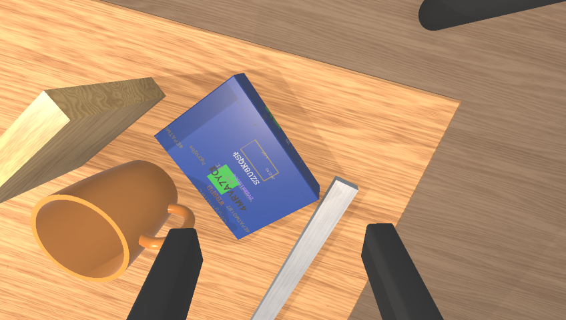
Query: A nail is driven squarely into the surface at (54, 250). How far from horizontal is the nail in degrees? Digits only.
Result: 1
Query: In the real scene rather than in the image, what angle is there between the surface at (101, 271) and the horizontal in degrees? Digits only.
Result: 90
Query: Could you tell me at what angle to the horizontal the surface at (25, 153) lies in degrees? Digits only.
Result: 0
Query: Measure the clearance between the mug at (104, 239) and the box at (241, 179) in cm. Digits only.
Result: 2.0
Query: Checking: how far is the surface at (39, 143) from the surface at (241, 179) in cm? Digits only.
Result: 13.3
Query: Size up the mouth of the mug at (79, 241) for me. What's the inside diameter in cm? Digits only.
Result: 7.4
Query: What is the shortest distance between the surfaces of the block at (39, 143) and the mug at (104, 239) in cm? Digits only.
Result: 1.9
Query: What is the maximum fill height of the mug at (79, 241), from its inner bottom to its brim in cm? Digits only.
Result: 8.1
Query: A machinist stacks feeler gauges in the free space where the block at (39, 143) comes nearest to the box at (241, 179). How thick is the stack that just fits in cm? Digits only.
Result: 2.4
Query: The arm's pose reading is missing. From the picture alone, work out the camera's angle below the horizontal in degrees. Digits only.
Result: 67
